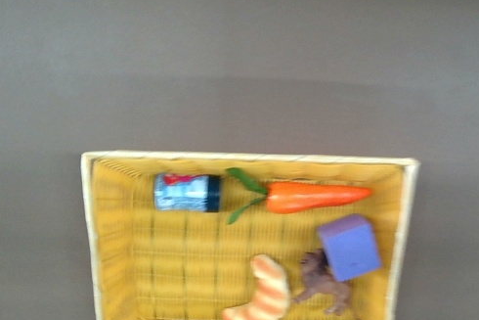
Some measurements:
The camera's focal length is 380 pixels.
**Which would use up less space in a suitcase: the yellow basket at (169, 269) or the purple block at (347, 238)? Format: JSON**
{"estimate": "the purple block"}

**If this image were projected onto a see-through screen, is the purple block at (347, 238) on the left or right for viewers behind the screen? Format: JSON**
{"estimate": "left"}

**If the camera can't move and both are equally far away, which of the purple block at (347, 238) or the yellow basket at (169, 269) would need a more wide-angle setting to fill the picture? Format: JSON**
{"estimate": "the yellow basket"}

